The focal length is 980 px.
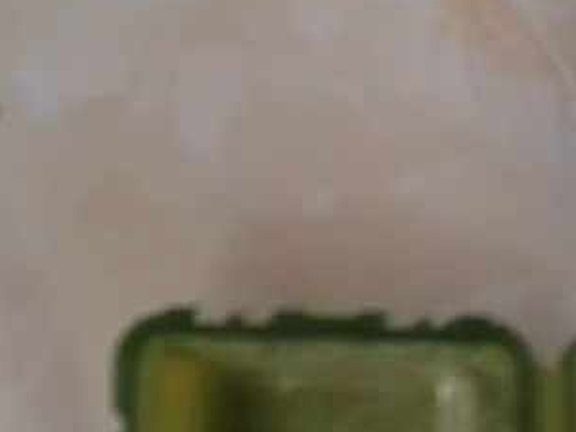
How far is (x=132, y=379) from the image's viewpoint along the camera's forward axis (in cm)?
8.6

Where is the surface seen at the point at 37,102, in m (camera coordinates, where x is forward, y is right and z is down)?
(0.113, -0.029, -0.013)

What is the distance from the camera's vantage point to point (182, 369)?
0.086m

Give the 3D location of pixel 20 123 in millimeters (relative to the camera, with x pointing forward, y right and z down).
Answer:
(113, -31, -11)

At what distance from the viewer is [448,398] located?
0.291 feet

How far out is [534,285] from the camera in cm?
11.8

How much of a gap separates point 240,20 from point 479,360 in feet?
0.175

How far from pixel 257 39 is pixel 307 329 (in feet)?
0.146

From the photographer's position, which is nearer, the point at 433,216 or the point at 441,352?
the point at 441,352

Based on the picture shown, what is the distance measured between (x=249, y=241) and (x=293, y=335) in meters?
0.027

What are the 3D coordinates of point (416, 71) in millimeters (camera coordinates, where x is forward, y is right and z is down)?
(122, 16, -18)

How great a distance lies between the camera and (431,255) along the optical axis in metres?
0.117

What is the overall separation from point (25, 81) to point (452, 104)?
52mm

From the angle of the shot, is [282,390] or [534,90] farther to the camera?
[534,90]

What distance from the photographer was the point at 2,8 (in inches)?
4.53

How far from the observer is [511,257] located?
118mm

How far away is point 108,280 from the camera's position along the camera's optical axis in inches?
4.34

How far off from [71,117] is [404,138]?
40 millimetres

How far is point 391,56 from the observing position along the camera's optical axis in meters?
0.121

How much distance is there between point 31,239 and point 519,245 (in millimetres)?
59
